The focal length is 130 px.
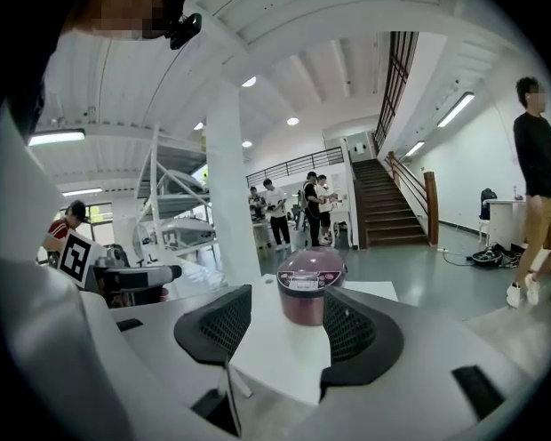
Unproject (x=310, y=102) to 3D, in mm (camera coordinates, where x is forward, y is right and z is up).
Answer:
(5289, 1663, 5883)

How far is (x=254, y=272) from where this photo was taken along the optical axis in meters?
1.161

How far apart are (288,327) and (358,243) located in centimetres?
231.5

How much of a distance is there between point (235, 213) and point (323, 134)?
7337 millimetres

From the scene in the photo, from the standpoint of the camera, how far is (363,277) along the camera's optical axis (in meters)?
1.391

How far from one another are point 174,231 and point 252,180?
788.2 cm

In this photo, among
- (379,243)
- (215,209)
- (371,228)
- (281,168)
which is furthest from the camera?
(281,168)

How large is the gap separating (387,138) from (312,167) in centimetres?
393.2

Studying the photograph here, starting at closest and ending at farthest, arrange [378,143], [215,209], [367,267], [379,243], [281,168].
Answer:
[215,209] < [367,267] < [379,243] < [378,143] < [281,168]

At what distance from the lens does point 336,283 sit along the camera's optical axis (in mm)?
360

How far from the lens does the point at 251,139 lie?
7493 millimetres

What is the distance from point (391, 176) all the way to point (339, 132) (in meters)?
3.926

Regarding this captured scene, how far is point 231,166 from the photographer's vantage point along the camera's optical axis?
1.056 m

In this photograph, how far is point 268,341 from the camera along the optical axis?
14.81 inches

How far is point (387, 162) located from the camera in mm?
3583

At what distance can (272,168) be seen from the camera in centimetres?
753.3

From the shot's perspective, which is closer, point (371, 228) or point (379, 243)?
point (379, 243)

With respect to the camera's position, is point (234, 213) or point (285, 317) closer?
point (285, 317)

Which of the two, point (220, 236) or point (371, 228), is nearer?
point (220, 236)

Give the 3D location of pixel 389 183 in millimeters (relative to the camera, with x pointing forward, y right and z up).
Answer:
(3258, 3492, 1153)

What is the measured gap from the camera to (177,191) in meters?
0.942

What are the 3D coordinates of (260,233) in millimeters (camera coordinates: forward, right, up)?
(3411, -375, -329)

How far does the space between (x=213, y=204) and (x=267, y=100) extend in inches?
257.80
